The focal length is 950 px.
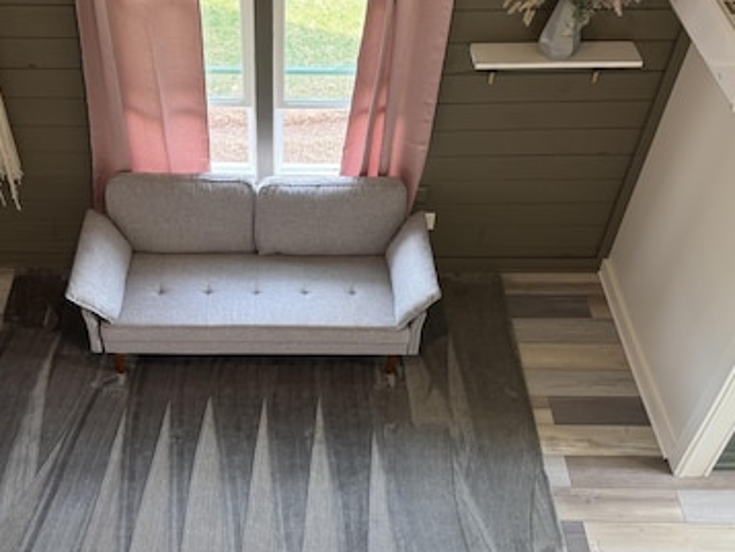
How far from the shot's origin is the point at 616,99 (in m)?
4.02

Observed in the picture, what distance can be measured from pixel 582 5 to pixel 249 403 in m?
2.06

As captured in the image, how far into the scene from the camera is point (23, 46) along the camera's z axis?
361 centimetres

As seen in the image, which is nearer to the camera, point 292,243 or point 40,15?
point 40,15

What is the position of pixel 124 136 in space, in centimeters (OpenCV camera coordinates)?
(-101, -58, 385)

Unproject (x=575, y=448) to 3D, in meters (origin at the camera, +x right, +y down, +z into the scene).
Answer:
(0.85, 0.71, 4.05)

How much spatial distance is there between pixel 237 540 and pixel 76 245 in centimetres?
150

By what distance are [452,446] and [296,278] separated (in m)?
0.96

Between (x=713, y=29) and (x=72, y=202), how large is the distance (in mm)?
2703

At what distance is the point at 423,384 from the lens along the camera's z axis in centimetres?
419

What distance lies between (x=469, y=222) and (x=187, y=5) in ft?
5.50

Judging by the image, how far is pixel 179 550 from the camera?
3.54 m

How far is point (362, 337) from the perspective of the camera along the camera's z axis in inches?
157

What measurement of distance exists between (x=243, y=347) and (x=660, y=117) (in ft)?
6.52

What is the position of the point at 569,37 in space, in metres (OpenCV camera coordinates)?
(0.75, -0.90, 3.64)

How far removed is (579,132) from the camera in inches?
163

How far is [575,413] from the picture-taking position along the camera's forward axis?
4.17 metres

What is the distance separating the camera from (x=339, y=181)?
4.07m

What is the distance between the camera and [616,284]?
15.1 feet
